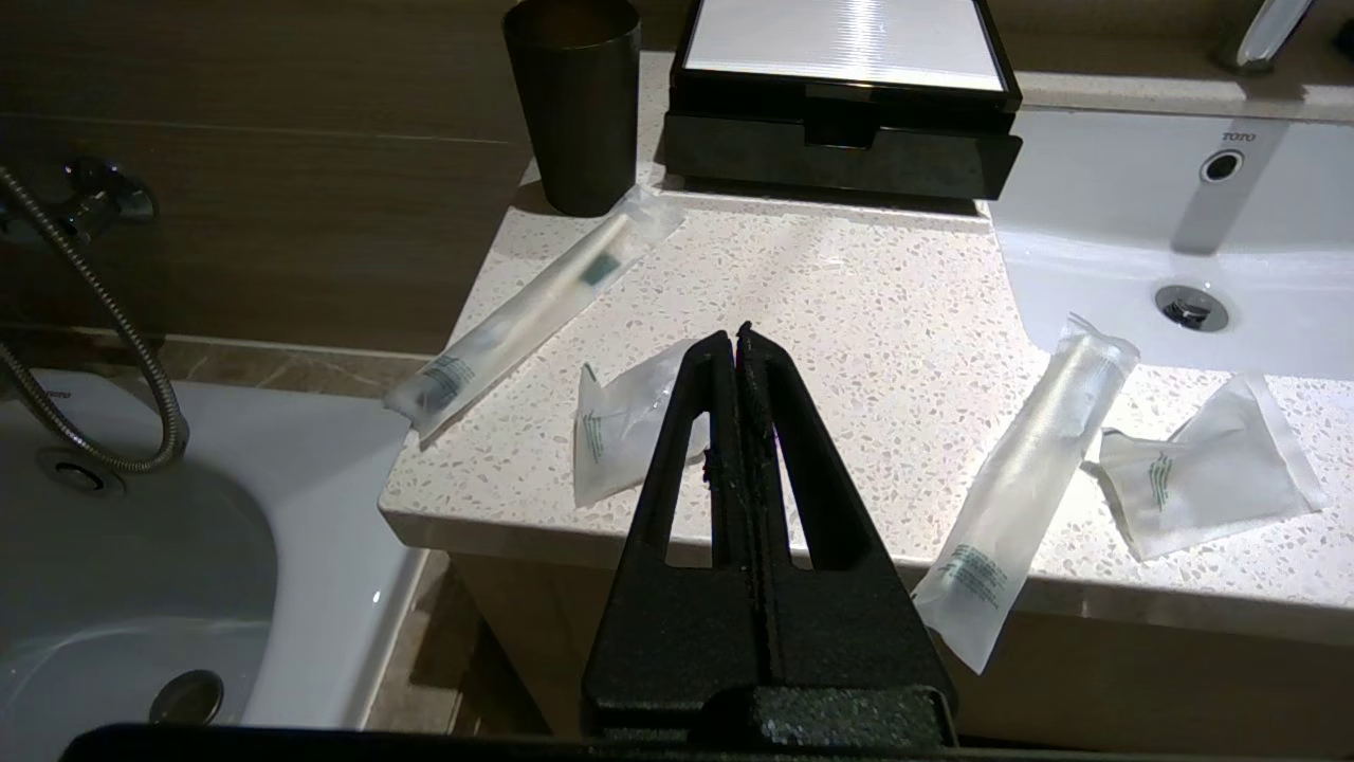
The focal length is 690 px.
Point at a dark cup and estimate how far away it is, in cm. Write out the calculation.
Location: (580, 139)
Edge pixels: (523, 108), (637, 108)
Span in the image = 637 - 523 = 114 px
Real span ~ 6.4 cm
Depth = focal length * real span / span in the image = 690 * 6.4 / 114 = 38.7 cm
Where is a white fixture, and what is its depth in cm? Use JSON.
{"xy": [223, 567], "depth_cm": 79.6}
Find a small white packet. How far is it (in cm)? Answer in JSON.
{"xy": [1214, 483], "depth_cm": 29.6}
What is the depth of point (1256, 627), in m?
0.291
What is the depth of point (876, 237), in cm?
42.8
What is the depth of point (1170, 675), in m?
0.345
